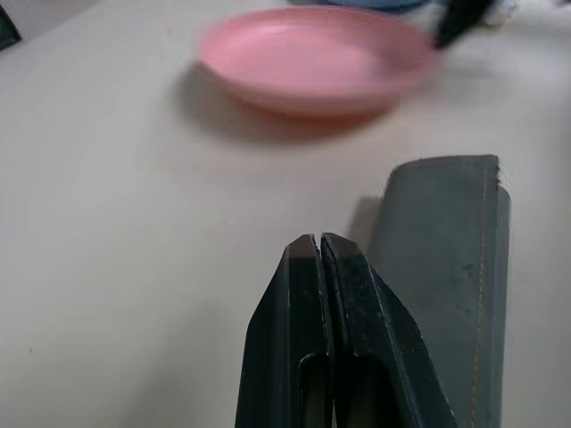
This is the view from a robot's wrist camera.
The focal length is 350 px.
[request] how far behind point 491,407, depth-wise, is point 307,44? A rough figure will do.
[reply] 22 cm
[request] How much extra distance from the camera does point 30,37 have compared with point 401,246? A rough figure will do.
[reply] 26 cm
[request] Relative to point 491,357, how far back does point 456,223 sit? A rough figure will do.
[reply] 4 cm
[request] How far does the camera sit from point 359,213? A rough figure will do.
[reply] 20 cm
